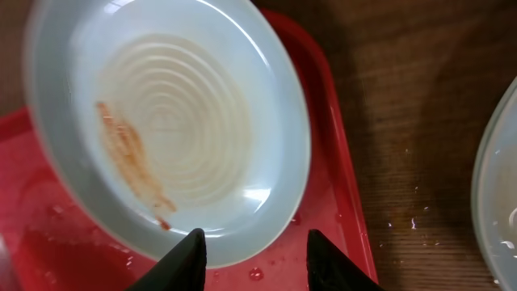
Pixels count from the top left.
**Question:** To push the plate near (166, 100) off the farther of the photo's left and right edges, which side of it do I poke, right or left?
**Answer:** Left

**Question:** To approach the red tray near (67, 257), should a gripper at the image's centre head left or right in the picture?
**Answer:** Left

